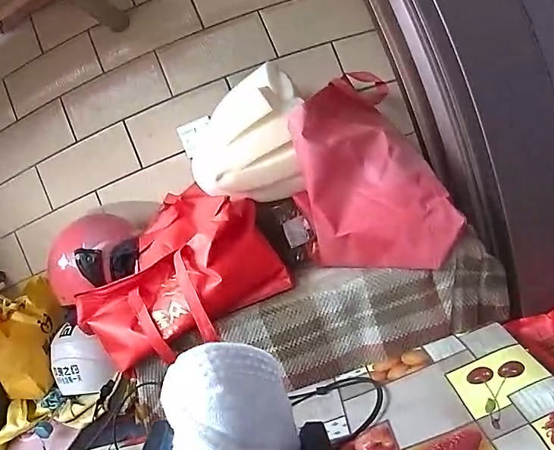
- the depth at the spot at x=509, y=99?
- 28.8 in.
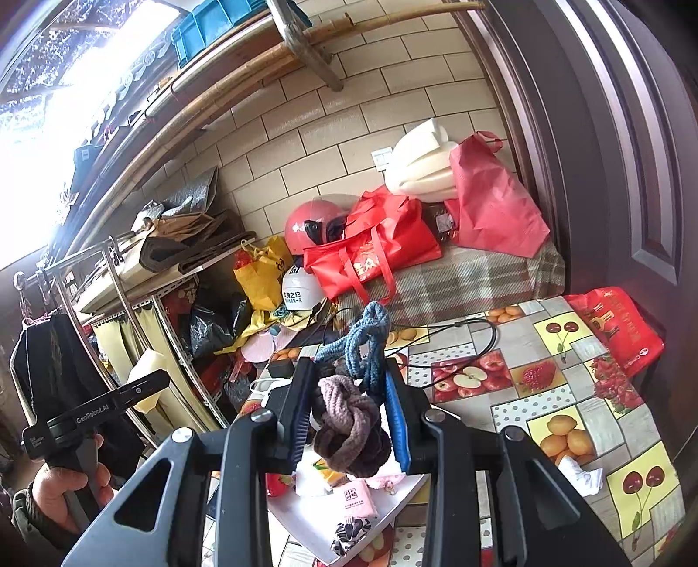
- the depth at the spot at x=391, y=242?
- 28.3 in.
